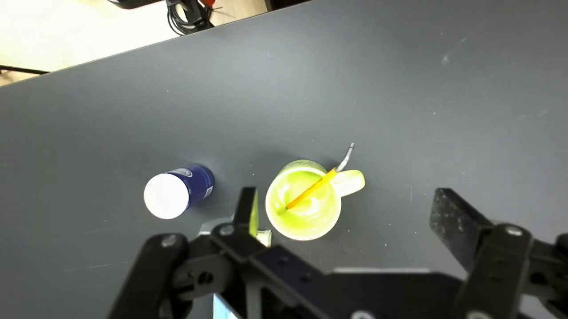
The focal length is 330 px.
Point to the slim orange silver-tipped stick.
(313, 188)
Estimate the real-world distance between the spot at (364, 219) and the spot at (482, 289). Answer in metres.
0.399 m.
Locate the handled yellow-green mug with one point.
(305, 225)
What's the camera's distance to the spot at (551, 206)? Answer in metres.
0.451 m.
